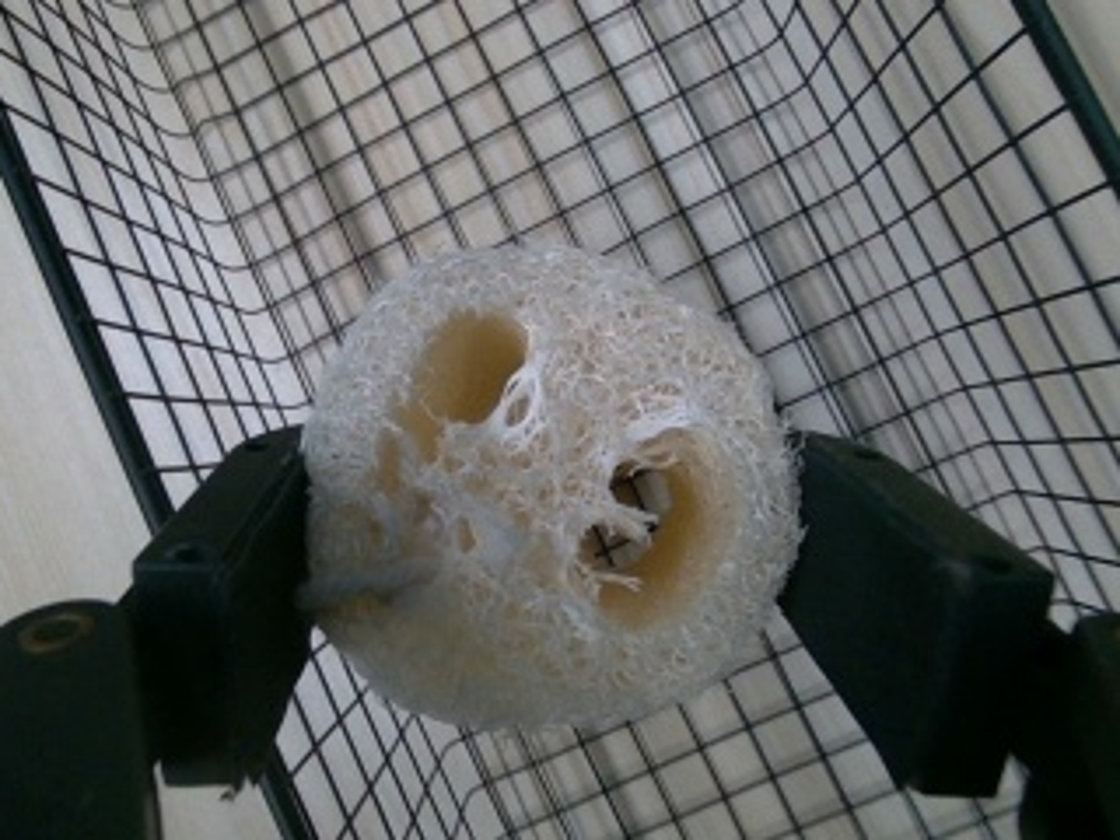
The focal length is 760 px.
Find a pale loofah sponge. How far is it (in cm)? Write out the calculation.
Pixel: (533, 397)
Edge pixels: (313, 486), (792, 486)
Size in pixels = 792 - 313 = 479 px
True size ~ 5.6 cm
Depth = focal length * true size / size in pixels = 760 * 5.6 / 479 = 8.9 cm
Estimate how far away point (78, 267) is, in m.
0.203
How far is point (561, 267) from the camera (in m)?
0.088
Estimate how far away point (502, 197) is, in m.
0.190
